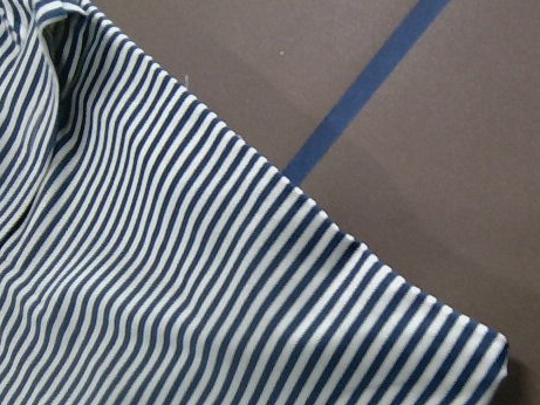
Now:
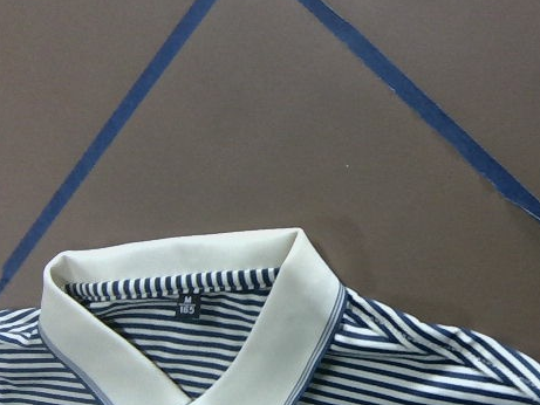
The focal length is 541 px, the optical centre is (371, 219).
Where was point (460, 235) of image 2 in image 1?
out of view
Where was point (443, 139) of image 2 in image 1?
out of view
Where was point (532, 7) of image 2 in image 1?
out of view
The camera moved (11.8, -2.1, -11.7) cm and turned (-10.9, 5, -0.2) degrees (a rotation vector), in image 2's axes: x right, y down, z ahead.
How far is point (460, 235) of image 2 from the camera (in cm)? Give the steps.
In image 1: out of view, so can't triangulate
Depth by eye ≈ 26.9 cm
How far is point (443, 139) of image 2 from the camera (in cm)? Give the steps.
In image 1: out of view, so can't triangulate
Depth by eye ≈ 26.9 cm
